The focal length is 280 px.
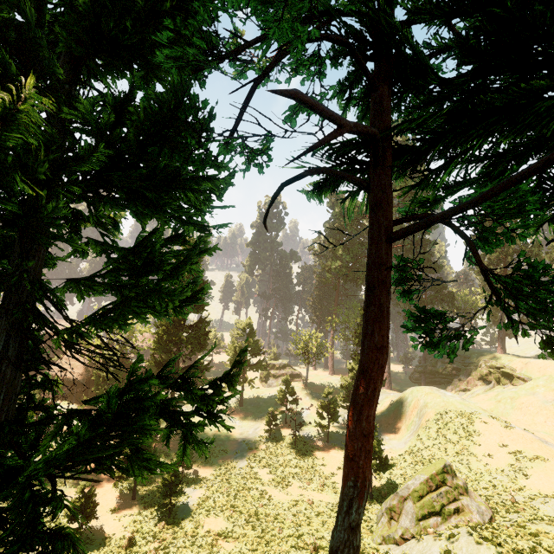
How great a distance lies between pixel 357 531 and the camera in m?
5.52

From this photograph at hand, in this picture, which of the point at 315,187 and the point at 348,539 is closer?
the point at 348,539

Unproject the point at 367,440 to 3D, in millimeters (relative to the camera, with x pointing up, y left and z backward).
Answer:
(-3336, -1850, -5664)

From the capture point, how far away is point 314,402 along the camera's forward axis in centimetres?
4444

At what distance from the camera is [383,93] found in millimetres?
6094

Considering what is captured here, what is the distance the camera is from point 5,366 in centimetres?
457

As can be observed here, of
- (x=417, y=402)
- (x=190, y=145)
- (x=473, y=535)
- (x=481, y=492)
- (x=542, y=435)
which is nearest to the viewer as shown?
(x=190, y=145)

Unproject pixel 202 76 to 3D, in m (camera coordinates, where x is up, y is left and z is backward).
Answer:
(4.44, 1.66, -6.14)

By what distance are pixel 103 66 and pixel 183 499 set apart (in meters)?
27.5

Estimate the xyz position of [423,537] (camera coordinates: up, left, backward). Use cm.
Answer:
(-1354, -761, -1438)

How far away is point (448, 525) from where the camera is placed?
14.6 metres

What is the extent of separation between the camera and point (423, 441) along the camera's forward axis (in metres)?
29.7

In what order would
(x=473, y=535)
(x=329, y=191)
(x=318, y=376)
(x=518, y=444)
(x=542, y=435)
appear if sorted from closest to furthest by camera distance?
(x=329, y=191), (x=473, y=535), (x=518, y=444), (x=542, y=435), (x=318, y=376)

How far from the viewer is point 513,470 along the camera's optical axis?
72.6 feet

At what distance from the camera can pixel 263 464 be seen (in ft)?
91.5

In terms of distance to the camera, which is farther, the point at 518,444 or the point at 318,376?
the point at 318,376

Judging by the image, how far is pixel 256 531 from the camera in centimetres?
1736

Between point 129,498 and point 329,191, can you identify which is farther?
point 129,498

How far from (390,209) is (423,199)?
1746 mm

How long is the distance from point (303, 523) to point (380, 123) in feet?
76.1

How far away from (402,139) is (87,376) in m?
68.5

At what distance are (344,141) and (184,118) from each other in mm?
3663

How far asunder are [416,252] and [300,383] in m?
33.5
